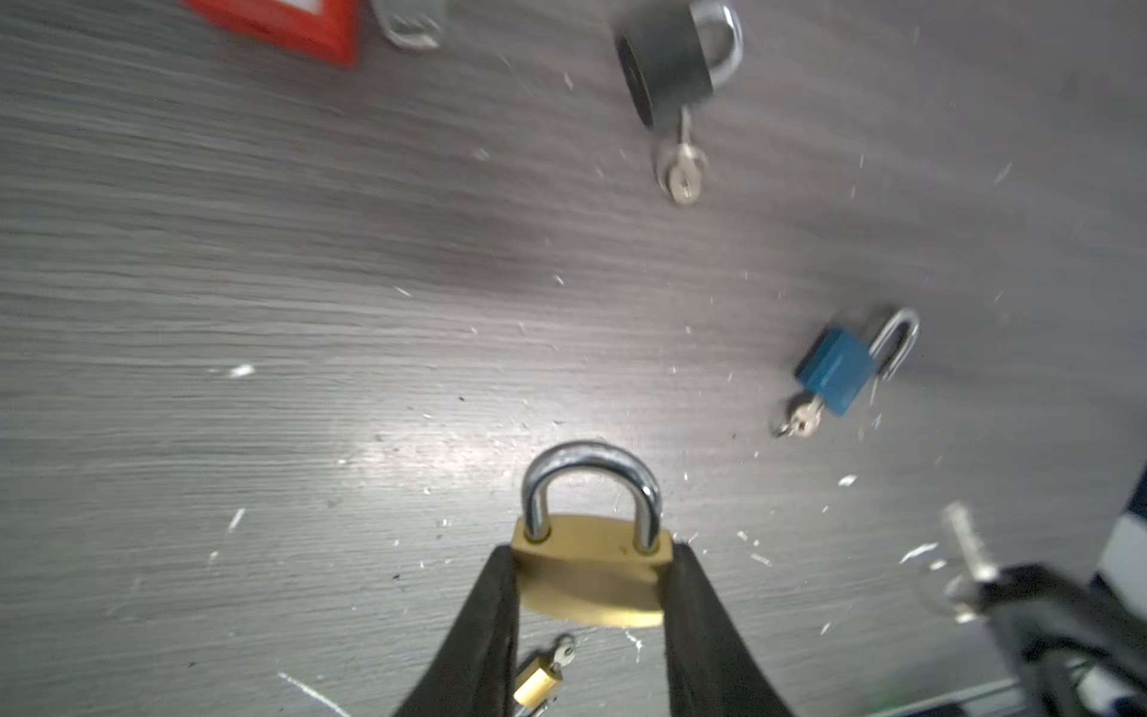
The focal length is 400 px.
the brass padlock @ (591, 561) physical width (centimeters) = 3.4
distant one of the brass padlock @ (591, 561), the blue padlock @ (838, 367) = blue padlock
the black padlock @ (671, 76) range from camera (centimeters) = 15.3
